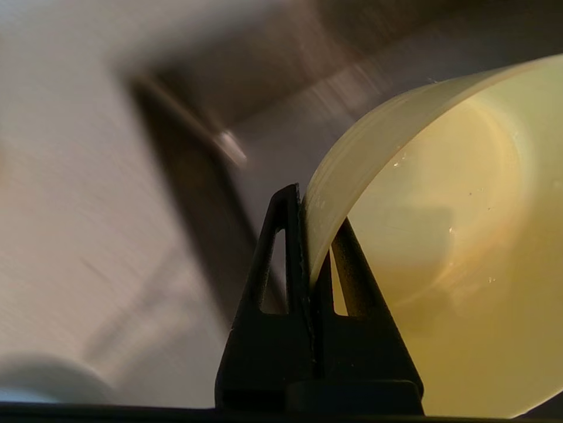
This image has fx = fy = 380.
Q: Give me the range from the camera to the bowl at column 484, row 247.
[1] 12 inches
[2] 7 inches
A: 2
Q: what depth is pixel column 479, row 328 at
[1] 6 inches
[2] 12 inches
A: 1
Q: Pixel column 512, row 183 is how far from the camera?
[1] 3 inches
[2] 12 inches
[3] 6 inches
[4] 2 inches
A: 3
Q: What is the distance between the camera and pixel column 435, row 202?
A: 6 inches
Q: How far from the bowl at column 484, row 247 is pixel column 44, row 230?
[1] 11 inches
[2] 6 inches
A: 1
Q: Work out how far pixel column 479, row 328 is from pixel column 32, row 301.
[1] 16 inches
[2] 5 inches
[3] 7 inches
[4] 11 inches
A: 4
Q: Please tell me the depth of pixel column 32, row 301 as seen from the camera.
[1] 10 inches
[2] 22 inches
A: 1
